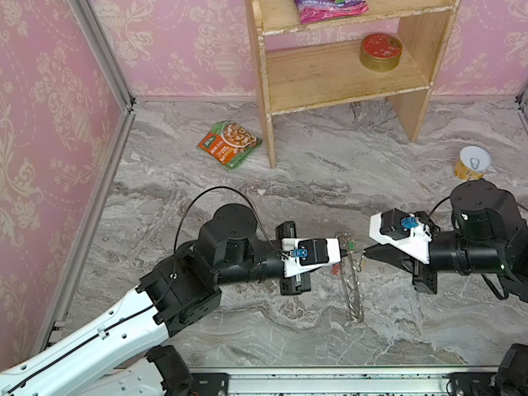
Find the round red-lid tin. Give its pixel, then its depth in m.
(378, 52), 0.989 m
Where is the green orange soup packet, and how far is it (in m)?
(229, 143), 1.107 m
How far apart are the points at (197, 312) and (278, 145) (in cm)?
64.6
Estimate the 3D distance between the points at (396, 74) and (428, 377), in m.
0.64
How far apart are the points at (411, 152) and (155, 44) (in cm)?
74.9
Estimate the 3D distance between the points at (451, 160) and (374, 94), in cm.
31.1
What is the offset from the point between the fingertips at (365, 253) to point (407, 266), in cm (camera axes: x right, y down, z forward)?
5.2, 0.4, -5.2
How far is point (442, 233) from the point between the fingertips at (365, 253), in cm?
12.6
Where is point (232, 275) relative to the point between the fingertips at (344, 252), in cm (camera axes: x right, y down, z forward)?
-15.9, 0.9, -8.3
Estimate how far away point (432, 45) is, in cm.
91.0
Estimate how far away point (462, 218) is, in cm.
50.3
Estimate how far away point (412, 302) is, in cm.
85.7
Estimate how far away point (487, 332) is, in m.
0.82
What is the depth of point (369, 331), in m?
0.82
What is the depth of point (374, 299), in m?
0.86
